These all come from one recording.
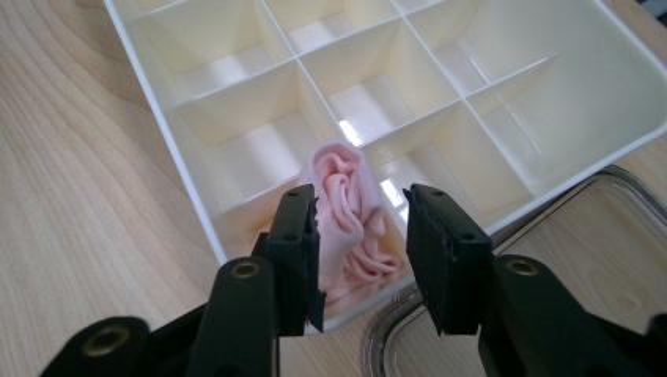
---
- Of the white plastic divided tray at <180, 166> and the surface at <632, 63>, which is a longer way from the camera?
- The surface at <632, 63>
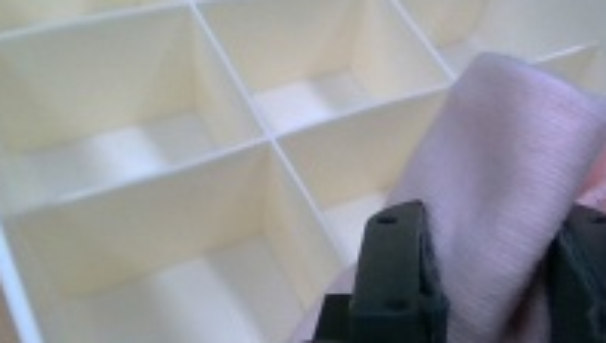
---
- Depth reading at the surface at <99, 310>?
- 20 cm
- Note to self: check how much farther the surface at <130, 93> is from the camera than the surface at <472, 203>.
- 14 cm
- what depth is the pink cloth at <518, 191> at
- 9 cm
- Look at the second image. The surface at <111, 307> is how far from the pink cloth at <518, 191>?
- 15 cm
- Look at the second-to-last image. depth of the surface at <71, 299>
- 18 cm
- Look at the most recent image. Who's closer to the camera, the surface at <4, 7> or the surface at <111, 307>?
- The surface at <111, 307>
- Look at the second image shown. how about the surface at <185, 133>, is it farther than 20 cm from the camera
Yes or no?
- Yes
